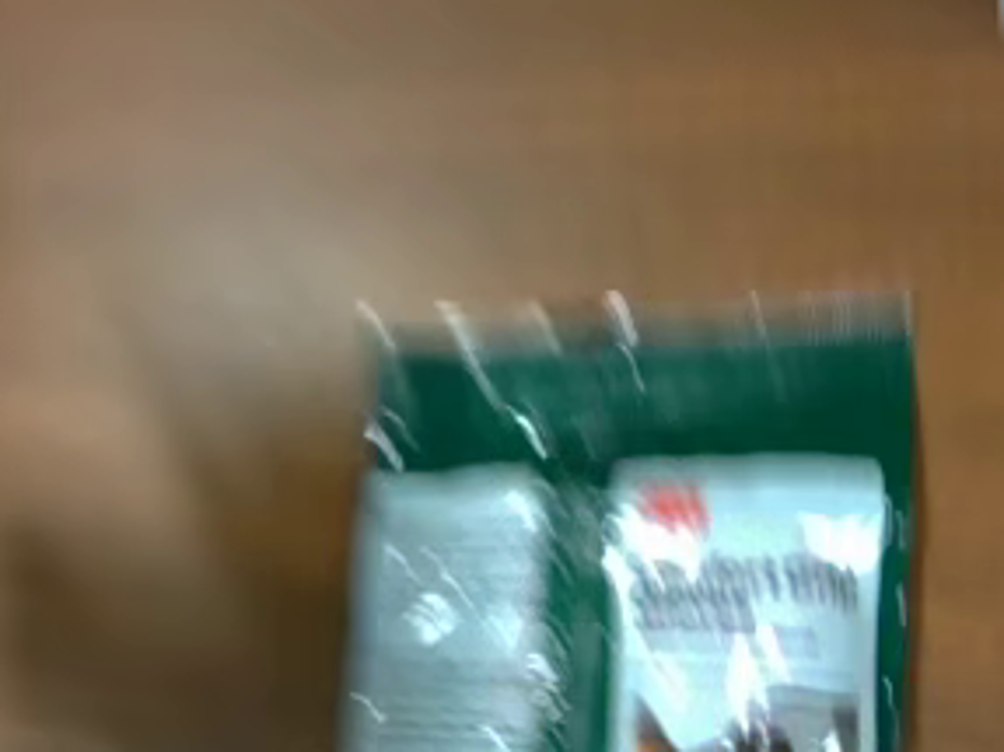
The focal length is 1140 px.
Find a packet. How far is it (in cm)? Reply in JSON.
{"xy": [634, 561], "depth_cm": 27.1}
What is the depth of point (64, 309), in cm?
37.9
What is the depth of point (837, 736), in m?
0.24
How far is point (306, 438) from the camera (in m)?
0.33
